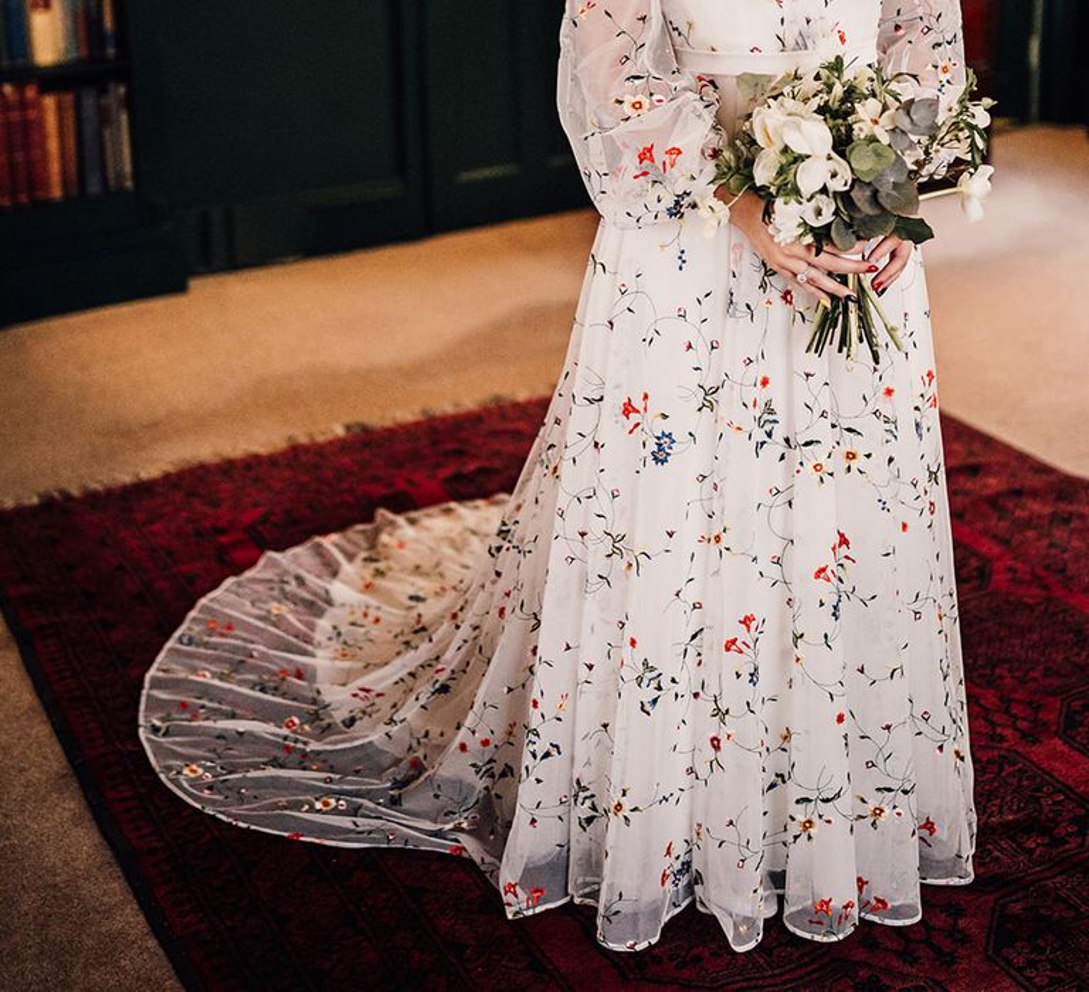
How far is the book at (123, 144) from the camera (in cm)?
491.4
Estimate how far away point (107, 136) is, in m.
4.891
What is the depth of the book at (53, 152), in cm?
480.9
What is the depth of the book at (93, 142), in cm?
486.3
